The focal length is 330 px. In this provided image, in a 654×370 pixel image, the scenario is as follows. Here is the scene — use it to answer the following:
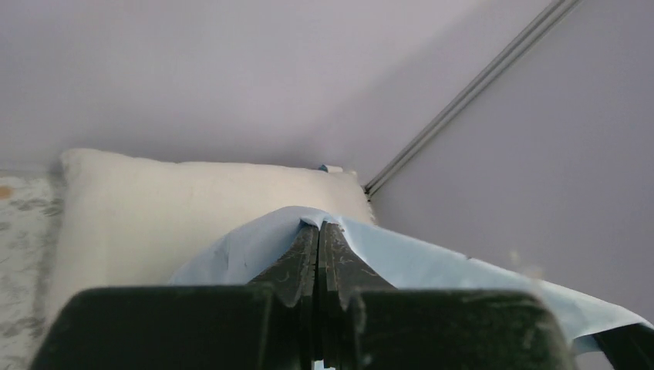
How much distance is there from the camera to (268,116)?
676 mm

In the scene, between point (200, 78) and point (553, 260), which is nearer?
point (200, 78)

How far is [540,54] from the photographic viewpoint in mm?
704

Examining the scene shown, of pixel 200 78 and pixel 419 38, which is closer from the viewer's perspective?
pixel 200 78

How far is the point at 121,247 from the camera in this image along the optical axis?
43.1 cm

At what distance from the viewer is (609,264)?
607mm

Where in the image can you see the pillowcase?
(432, 267)

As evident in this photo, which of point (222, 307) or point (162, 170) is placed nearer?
point (222, 307)

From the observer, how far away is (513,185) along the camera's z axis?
0.745 m

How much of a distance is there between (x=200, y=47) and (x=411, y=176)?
0.664 metres

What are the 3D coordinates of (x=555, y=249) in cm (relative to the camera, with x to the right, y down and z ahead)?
(46.8, 12.5, 67.6)

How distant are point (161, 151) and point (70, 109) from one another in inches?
6.55

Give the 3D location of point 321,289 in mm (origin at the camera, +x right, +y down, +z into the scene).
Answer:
(-2, 23, 77)

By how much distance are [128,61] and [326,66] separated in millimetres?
323

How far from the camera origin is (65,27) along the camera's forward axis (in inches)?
16.51

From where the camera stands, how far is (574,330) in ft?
0.959

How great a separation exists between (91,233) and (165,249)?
0.307 feet

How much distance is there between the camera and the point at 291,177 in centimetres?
66.0
